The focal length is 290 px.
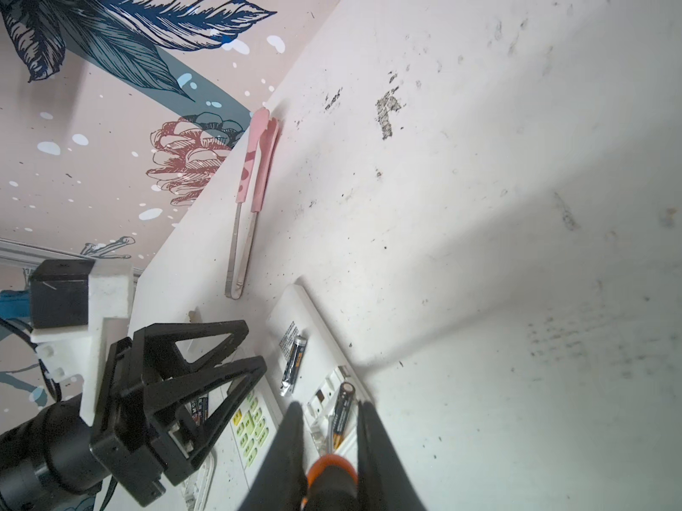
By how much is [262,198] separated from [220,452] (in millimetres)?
276

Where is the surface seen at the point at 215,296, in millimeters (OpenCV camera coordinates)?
(-181, 55, 407)

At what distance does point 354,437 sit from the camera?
188mm

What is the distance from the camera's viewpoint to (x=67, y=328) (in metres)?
0.162

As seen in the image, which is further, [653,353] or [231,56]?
[231,56]

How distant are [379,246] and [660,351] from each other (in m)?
0.147

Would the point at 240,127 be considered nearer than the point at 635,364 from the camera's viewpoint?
No

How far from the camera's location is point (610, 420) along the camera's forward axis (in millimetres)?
118

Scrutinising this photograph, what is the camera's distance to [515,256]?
0.155 m

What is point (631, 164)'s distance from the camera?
0.432 ft

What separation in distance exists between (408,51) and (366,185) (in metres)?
0.116

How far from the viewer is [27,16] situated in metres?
0.356

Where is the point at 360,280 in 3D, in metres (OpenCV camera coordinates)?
(0.015, 0.018, 0.224)

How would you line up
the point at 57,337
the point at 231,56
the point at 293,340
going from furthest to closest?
the point at 231,56
the point at 293,340
the point at 57,337

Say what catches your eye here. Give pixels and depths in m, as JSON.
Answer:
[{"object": "screwdriver", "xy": [329, 469], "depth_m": 0.067}]

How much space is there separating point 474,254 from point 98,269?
8.83 inches

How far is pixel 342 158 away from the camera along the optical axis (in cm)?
27.8

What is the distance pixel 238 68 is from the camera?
0.445 meters
